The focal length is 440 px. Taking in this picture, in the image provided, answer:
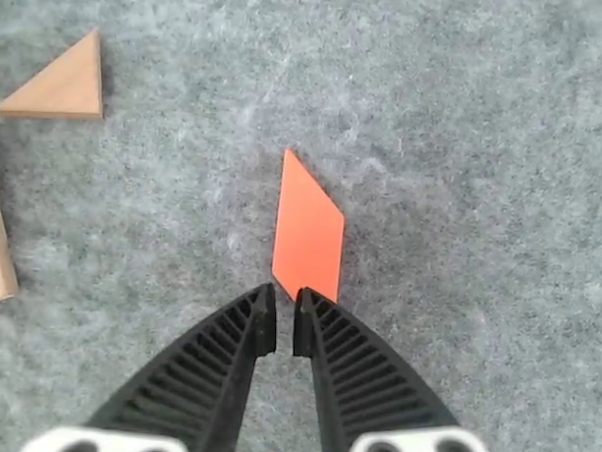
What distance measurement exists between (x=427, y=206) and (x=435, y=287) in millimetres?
33

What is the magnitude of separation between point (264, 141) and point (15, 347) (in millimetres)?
118

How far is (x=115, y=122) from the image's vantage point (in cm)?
17.6

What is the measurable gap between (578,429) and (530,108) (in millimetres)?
134

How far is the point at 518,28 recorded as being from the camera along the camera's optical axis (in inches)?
7.77

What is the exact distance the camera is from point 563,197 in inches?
7.43

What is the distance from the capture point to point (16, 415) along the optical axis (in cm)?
15.6

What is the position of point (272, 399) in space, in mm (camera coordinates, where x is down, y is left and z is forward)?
(65, 11, 165)

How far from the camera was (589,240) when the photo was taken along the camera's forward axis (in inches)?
7.38

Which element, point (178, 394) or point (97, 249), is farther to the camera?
point (97, 249)

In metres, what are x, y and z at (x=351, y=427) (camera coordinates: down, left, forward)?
(0.037, -0.009, 0.080)

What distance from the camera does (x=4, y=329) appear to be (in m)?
0.160

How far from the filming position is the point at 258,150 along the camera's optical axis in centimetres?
17.9

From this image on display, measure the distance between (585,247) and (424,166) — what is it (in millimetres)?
77

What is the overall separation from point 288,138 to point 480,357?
0.117 m

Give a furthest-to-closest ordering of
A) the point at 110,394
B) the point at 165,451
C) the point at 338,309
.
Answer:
the point at 110,394 → the point at 338,309 → the point at 165,451

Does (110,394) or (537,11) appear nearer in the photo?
(110,394)

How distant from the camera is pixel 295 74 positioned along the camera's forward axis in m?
0.184

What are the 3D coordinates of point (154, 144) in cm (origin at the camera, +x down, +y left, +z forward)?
(-3.2, 5.8, 17.6)

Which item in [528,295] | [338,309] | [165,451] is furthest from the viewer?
[528,295]

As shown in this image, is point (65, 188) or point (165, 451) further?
point (65, 188)

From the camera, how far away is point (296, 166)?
0.558 feet

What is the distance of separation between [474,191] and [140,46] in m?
0.149
